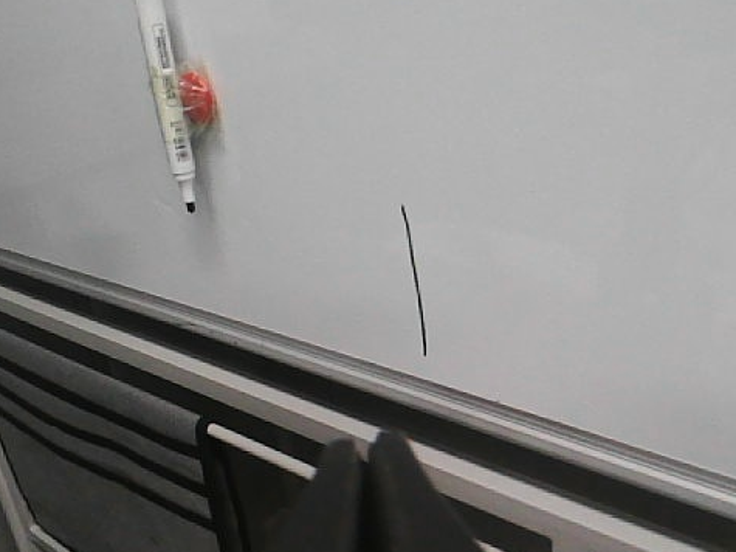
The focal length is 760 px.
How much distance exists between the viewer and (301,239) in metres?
0.439

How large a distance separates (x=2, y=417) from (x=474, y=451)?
633mm

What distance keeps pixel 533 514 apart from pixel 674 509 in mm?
74

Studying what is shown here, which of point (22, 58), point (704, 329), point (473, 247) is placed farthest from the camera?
point (22, 58)

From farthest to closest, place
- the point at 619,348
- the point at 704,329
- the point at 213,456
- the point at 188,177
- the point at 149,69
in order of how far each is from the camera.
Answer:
the point at 213,456 → the point at 188,177 → the point at 149,69 → the point at 619,348 → the point at 704,329

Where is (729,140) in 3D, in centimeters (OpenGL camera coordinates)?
(13.2, 5.0, -28.1)

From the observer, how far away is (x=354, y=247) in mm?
415

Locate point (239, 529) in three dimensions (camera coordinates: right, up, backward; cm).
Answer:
(-11.0, -21.6, -64.7)

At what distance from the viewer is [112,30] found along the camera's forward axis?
1.550 feet

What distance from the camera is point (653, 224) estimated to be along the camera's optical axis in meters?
0.309

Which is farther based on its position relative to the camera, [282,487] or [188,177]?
[282,487]

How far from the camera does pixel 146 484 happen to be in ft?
2.254

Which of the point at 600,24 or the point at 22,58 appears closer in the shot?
the point at 600,24

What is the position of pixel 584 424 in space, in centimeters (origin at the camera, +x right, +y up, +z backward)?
(10.5, -7.2, -36.7)

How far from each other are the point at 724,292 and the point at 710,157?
55mm

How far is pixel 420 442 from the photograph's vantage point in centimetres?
45.6

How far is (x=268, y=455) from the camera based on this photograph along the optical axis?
55.4 centimetres

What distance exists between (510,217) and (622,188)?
0.054 metres

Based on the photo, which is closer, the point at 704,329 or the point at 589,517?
the point at 704,329

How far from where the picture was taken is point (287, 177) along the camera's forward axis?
0.426 metres

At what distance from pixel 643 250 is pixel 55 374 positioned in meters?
0.588

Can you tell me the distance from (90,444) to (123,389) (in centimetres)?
10.9

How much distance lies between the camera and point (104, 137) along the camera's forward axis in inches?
20.56
